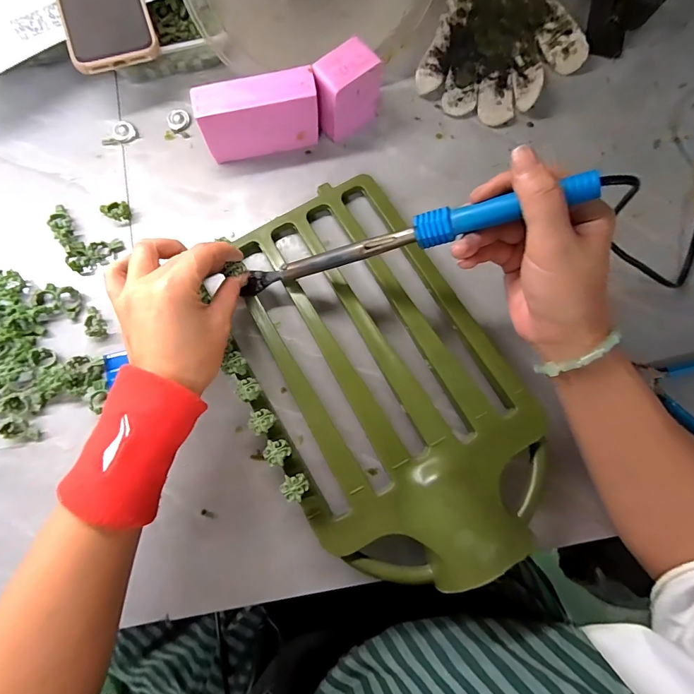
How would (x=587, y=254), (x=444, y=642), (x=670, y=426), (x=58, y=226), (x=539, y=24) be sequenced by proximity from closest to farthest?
(x=587, y=254)
(x=670, y=426)
(x=444, y=642)
(x=58, y=226)
(x=539, y=24)

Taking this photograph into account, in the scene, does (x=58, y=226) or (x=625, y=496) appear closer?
(x=625, y=496)

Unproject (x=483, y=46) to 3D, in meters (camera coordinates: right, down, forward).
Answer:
(0.144, -0.323, 0.424)

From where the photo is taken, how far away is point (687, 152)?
1.391 ft

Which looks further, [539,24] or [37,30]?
[539,24]

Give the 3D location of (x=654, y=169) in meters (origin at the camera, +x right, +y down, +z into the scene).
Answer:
(0.310, -0.182, 0.423)

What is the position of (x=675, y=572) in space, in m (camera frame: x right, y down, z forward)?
(0.230, 0.157, 0.309)

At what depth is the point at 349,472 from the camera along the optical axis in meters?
0.316

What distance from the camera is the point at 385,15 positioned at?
0.367 metres

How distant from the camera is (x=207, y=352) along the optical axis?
281 millimetres

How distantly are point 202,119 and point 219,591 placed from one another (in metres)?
0.404

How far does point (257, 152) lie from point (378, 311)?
0.666ft

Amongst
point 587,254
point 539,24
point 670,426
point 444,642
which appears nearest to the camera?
point 587,254

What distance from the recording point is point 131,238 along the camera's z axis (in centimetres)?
37.5

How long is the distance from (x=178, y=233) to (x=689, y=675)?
1.592ft

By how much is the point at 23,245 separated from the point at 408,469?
0.420 meters

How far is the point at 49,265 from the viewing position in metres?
0.367

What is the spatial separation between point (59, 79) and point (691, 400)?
2.317 ft

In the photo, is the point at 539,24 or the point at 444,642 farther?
the point at 539,24

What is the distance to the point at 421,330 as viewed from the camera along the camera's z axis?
1.130ft

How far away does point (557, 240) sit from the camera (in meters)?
0.242

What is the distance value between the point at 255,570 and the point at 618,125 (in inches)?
22.04

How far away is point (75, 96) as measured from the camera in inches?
15.67
